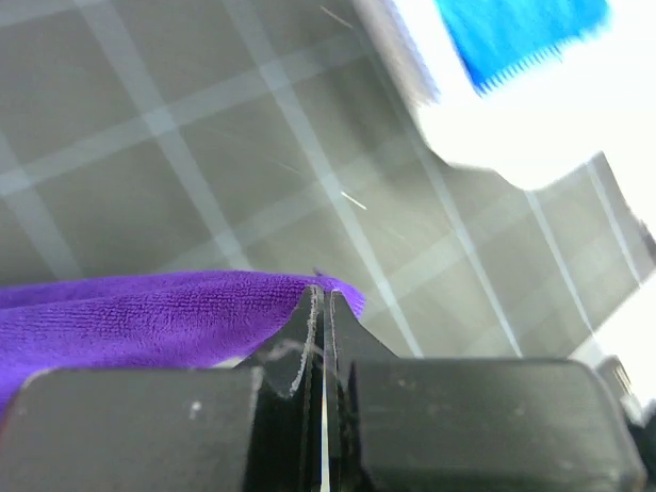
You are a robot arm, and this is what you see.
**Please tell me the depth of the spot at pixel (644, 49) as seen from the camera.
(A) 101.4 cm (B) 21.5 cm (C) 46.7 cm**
C

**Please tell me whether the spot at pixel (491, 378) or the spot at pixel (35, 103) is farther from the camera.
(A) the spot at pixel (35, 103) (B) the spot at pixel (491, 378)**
A

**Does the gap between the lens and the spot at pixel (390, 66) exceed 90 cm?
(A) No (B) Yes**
A

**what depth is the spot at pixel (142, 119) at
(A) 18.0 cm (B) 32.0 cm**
B

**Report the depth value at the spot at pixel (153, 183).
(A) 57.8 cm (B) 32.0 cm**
B

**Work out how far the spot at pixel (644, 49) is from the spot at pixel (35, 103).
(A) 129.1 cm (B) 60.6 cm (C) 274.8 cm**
B

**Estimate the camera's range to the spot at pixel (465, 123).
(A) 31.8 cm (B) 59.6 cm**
A

